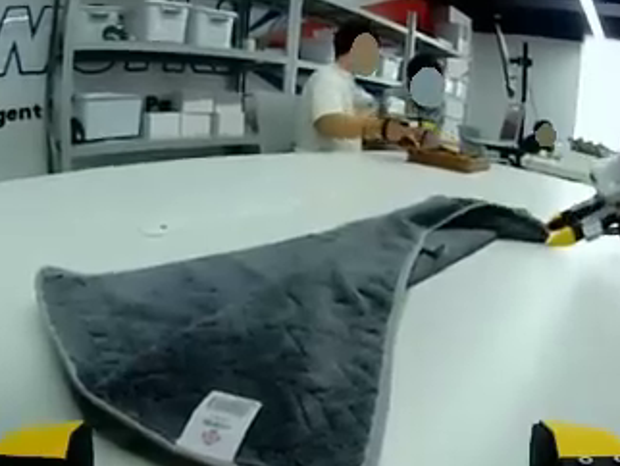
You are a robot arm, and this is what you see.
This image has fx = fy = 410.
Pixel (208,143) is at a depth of 254.2 centimeters.
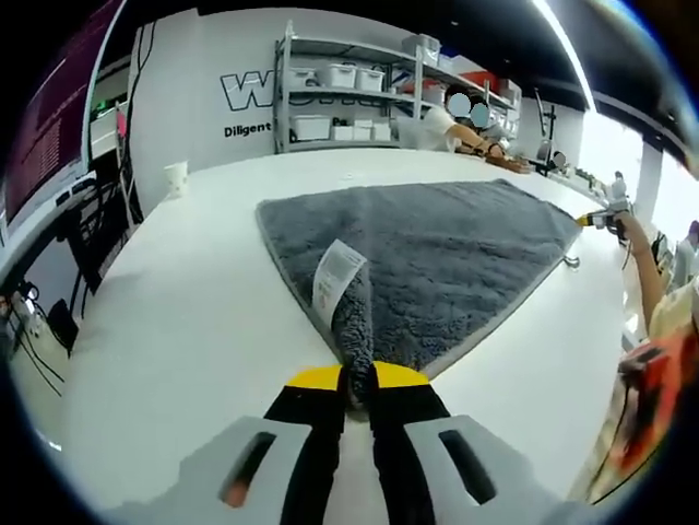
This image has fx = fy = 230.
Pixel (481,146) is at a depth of 118.9 centimeters.
